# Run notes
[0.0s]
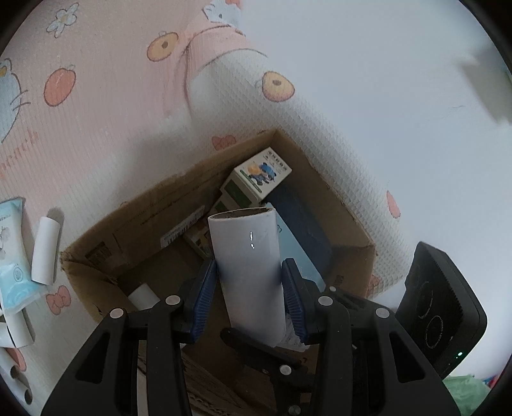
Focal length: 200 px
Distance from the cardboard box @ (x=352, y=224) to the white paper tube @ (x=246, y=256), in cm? 22.6
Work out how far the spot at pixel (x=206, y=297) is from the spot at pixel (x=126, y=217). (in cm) 9.0
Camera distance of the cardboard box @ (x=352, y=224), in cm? 27.3
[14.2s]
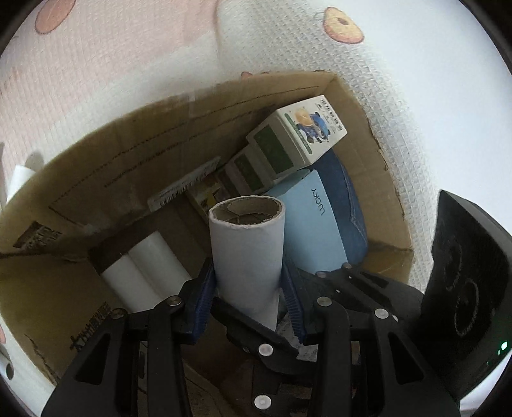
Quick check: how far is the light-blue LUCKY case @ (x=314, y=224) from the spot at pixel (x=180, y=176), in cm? 11.7
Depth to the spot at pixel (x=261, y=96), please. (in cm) 11.2
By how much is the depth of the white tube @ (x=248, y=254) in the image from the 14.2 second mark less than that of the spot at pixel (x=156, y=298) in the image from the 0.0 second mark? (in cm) 13.8
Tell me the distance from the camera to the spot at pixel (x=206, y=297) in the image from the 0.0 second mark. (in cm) 9.0
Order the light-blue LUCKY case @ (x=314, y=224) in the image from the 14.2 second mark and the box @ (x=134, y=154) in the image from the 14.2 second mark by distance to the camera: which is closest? box
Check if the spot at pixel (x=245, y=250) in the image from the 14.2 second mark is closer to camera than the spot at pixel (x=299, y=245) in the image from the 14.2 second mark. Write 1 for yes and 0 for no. 1
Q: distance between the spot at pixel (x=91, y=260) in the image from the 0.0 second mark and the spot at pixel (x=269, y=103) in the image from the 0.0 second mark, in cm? 28.8
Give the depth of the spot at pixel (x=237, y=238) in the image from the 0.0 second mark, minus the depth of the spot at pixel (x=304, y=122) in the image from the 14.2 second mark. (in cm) -3.1
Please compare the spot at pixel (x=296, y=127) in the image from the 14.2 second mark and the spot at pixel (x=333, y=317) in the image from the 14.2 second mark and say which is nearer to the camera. spot at pixel (x=333, y=317) in the image from the 14.2 second mark
